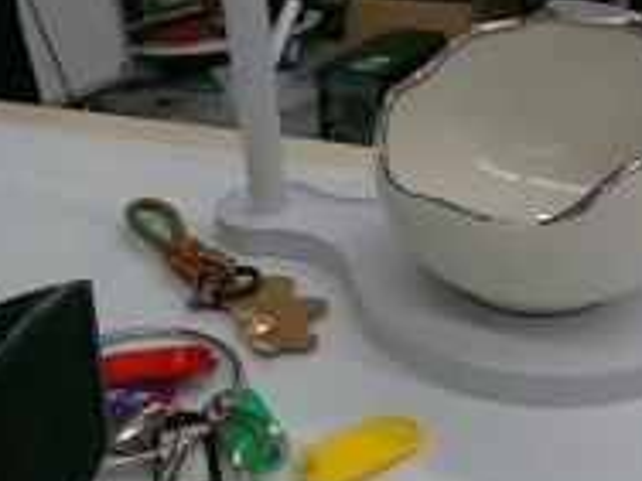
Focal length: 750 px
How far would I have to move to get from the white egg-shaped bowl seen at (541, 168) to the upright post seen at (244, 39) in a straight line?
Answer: 15.0 centimetres or so.
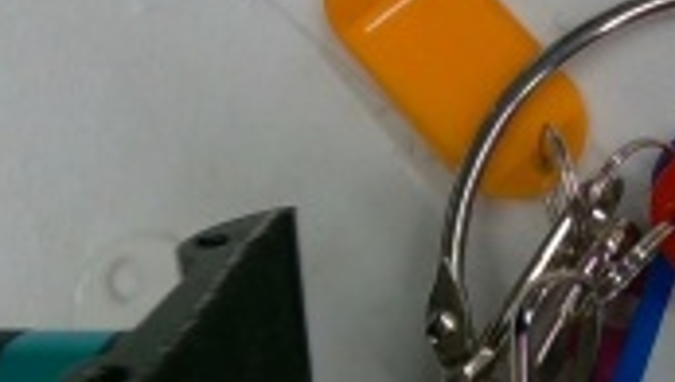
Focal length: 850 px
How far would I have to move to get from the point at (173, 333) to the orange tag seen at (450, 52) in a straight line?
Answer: 6.9 centimetres or so.
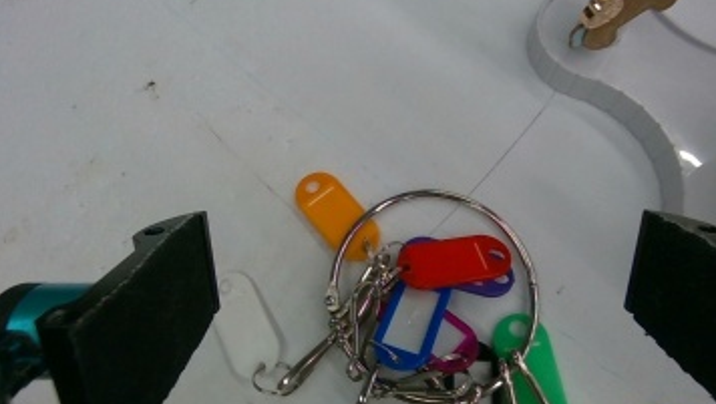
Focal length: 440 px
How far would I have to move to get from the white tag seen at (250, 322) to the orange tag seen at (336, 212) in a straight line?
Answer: 6.1 centimetres or so.
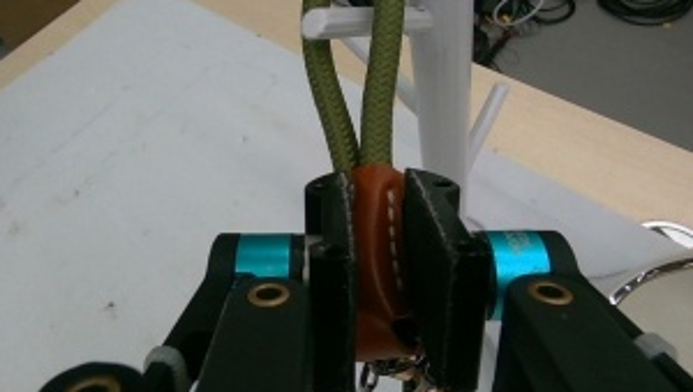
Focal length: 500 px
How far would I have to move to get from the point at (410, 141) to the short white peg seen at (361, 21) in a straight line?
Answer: 26.4 centimetres or so.
